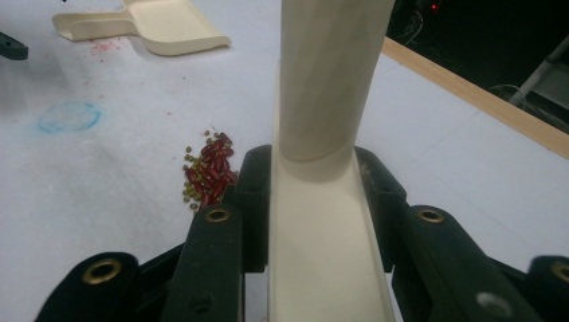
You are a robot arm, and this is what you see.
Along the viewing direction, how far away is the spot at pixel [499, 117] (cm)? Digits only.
37.9

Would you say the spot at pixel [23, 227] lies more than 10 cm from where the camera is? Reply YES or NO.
YES

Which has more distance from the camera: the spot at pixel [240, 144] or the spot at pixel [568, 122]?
spot at pixel [568, 122]

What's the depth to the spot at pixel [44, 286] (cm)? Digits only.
16.9

